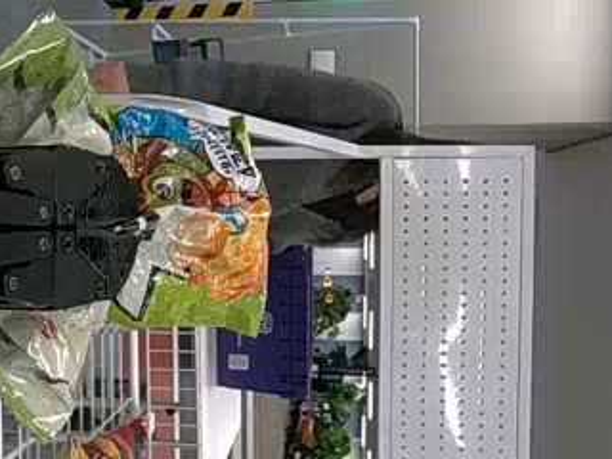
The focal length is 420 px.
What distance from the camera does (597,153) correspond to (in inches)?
94.67

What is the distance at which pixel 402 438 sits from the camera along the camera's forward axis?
1.858 feet

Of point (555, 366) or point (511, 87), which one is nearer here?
point (511, 87)

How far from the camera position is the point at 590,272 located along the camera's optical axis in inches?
96.96

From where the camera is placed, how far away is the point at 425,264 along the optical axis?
553mm

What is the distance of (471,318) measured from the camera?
21.89 inches

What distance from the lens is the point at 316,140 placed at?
46.8 centimetres

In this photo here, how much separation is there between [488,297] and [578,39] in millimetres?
2208

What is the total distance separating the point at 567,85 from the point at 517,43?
0.324 meters

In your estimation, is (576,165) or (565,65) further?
(576,165)

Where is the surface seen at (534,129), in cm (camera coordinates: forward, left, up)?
(225.4, -120.3, 53.1)

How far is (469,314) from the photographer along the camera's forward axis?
55.6cm

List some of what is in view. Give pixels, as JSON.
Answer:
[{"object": "green bag", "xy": [203, 245]}]

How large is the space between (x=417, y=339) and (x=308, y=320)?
881 millimetres

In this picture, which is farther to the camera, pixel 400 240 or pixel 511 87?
pixel 511 87

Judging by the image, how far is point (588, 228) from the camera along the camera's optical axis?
8.166 feet

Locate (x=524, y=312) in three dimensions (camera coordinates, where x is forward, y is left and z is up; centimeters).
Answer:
(55.3, -28.2, -10.8)

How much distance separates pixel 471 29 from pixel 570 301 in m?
1.745
